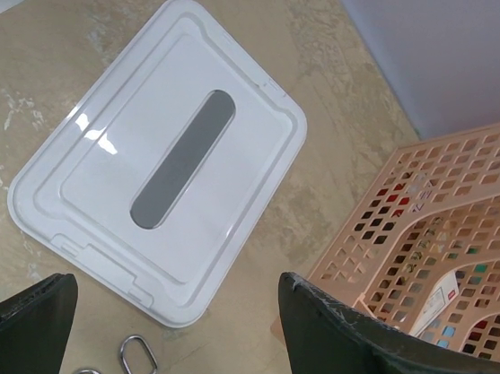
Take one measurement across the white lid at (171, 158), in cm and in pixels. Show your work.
Real span ≈ 21.0 cm
Edges: (83, 98), (257, 216)
Apparent span = √((257 - 83)² + (216 - 98)²) = 210 px
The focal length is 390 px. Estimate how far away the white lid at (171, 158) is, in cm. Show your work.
Depth = focal length × real span / apparent span = 390 × 21.0 / 210 = 39.0 cm
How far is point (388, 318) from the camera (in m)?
0.43
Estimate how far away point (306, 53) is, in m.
0.48
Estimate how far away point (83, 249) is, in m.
0.34
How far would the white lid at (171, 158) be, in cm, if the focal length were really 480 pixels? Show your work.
Depth = focal length × real span / apparent span = 480 × 21.0 / 210 = 48.0 cm
